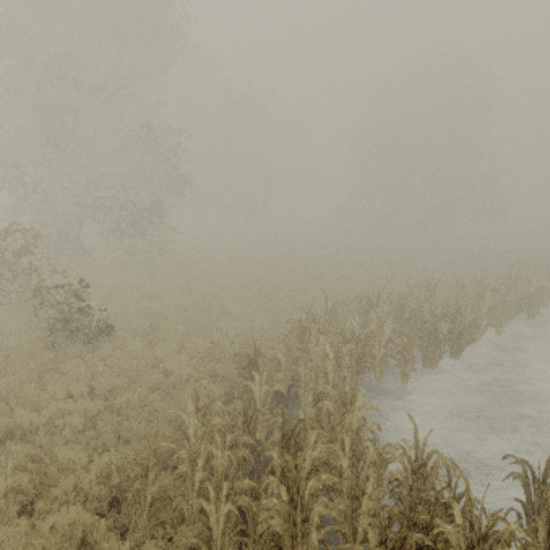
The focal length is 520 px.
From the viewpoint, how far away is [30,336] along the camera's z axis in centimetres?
1417

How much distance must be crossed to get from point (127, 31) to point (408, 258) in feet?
77.6

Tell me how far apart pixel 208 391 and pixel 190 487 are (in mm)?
4018

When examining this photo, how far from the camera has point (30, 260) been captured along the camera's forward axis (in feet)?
55.8

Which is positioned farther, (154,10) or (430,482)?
(154,10)

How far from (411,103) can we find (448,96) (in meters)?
5.35

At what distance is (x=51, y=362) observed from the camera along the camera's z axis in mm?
12306

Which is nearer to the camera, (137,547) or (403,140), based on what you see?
(137,547)

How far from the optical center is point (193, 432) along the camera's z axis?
876 cm

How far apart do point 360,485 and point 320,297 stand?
48.5 feet

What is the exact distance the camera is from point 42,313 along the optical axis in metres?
13.5

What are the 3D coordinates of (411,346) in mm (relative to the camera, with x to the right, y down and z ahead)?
(3500, 1739, 14629)

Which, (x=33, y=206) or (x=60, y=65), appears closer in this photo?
(x=60, y=65)

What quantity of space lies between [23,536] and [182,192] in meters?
23.9

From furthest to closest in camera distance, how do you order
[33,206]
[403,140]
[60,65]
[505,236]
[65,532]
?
1. [505,236]
2. [403,140]
3. [33,206]
4. [60,65]
5. [65,532]

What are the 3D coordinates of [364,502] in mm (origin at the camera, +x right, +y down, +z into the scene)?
(1029, 2678, 6984)

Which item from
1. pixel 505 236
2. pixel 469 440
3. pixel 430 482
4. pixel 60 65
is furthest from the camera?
pixel 505 236

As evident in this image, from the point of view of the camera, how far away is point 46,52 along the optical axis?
2199cm

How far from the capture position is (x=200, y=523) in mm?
6936

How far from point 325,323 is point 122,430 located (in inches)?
246

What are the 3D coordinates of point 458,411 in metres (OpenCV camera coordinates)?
(4.30, 3.12, 13.72)
